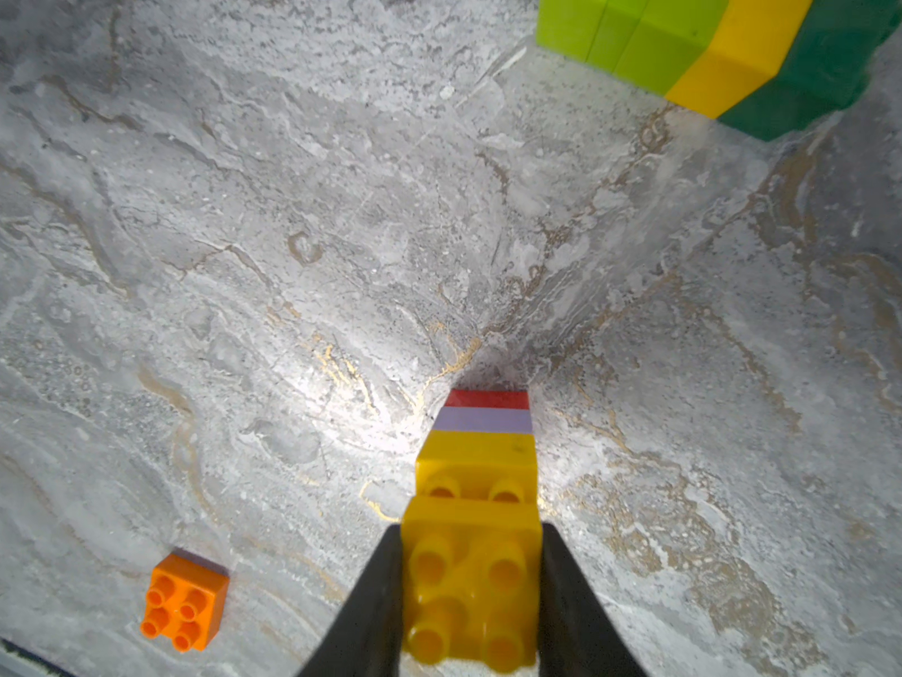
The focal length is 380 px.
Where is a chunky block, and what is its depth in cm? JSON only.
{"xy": [741, 62], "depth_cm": 10.0}
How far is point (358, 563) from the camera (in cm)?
17.0
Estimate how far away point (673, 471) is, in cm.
15.0
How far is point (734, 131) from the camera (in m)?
0.13
